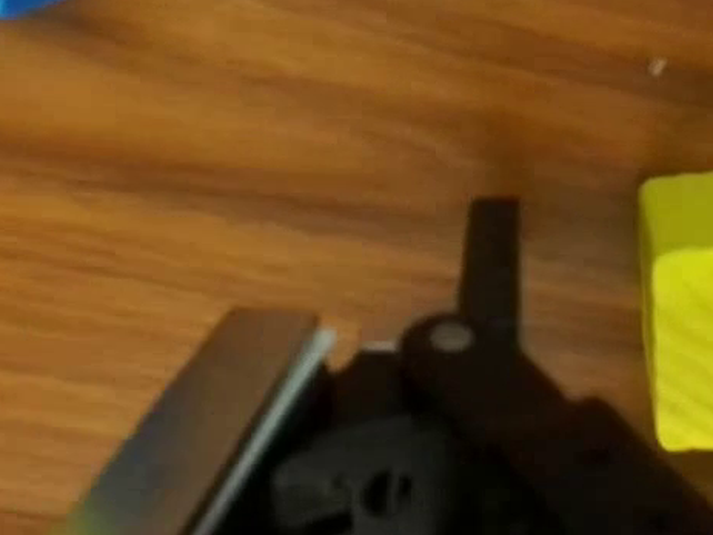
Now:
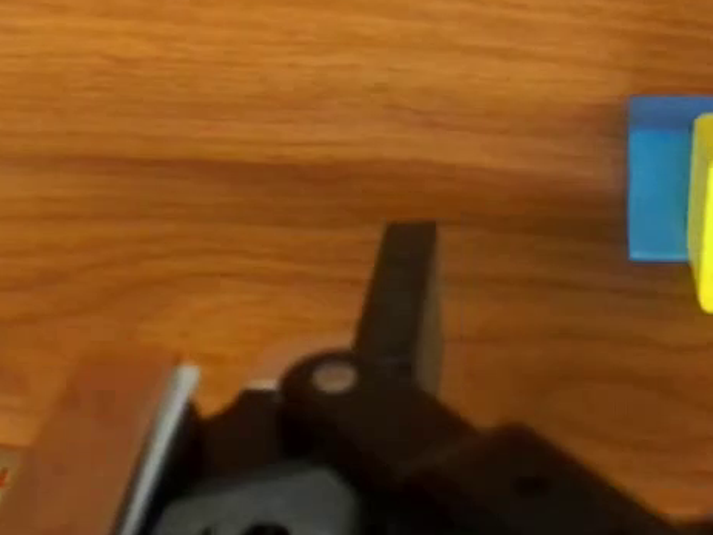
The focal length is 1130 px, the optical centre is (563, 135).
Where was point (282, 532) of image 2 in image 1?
on the gripper
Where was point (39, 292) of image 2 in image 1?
out of view
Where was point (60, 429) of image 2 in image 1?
on the gripper
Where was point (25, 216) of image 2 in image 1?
out of view
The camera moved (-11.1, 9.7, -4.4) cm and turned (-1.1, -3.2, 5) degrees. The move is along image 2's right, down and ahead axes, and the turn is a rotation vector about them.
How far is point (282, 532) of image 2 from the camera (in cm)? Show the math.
Match in image 1: it moves with the camera, so can't triangulate
Depth ≈ 11.4 cm
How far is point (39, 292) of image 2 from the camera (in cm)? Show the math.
Match in image 1: out of view, so can't triangulate
Depth ≈ 28.8 cm
